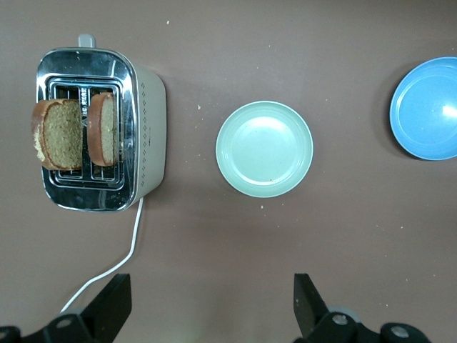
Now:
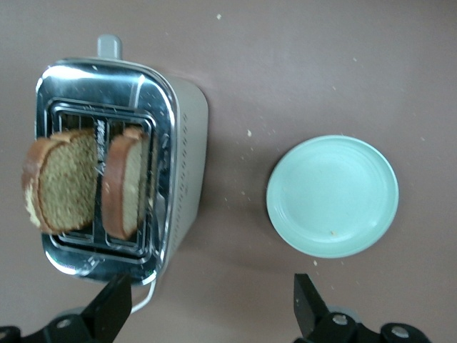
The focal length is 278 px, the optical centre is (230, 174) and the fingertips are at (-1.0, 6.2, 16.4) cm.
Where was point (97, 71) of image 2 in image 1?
[79, 54]
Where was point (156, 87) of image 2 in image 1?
[120, 62]
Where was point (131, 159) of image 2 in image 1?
[105, 107]
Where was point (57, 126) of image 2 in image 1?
[53, 95]
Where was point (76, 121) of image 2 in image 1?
[65, 95]
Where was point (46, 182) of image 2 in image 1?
[47, 128]
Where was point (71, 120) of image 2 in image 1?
[62, 94]
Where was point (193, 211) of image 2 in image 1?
[159, 167]
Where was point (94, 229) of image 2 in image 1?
[82, 169]
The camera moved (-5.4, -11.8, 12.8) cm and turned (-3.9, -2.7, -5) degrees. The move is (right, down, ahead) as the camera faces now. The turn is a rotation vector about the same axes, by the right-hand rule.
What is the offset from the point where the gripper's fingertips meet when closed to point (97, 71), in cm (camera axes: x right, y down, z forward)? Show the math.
Match in image 1: (79, 54)
Lens distortion: small
With the camera's turn undone = (79, 54) rotated by (3.9, 2.7, 5) degrees = (103, 22)
Shift in y = 22 - 71 = -49 px
Pixels from centre = 22 - 174 = -152 px
Depth = (focal length × move down - pixels from centre × move ahead) / shift = (278 × (-11.8) - (-152) × 12.8) / (-49) = (-3280.4 - (-1945.6)) / (-49) = -1334.8 / (-49) = 27.2 cm
Right of the camera ≈ -13.2 cm
Down from the camera ≈ -10.2 cm
Offset = (right, down, depth) - fingertips = (-13.2, -10.2, 27.2) - (-1.0, 6.2, 16.4) = (-12.2, -16.4, 10.8) cm
Between the fingers? no
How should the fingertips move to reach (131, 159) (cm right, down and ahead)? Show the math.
Match in image 1: (105, 107)
Lens distortion: small
With the camera's turn undone = (105, 107) rotated by (3.9, 2.7, 5) degrees = (125, 78)
Shift in y = 78 - 159 = -81 px
Pixels from centre = 78 - 174 = -96 px
Depth = (focal length × move down - pixels from centre × move ahead) / shift = (278 × (-11.8) - (-96) × 12.8) / (-81) = (-3280.4 - (-1228.8)) / (-81) = -2051.6 / (-81) = 25.3 cm
Right of the camera = (x - centre x) × depth / focal length = (131 - 230) × 25.3 / 278 = -9.0 cm
Down from the camera = (y - centre y) × depth / focal length = (159 - 174) × 25.3 / 278 = -1.4 cm
Offset = (right, down, depth) - fingertips = (-9.0, -1.4, 25.3) - (-1.0, 6.2, 16.4) = (-8.0, -7.6, 8.9) cm
Between the fingers? no
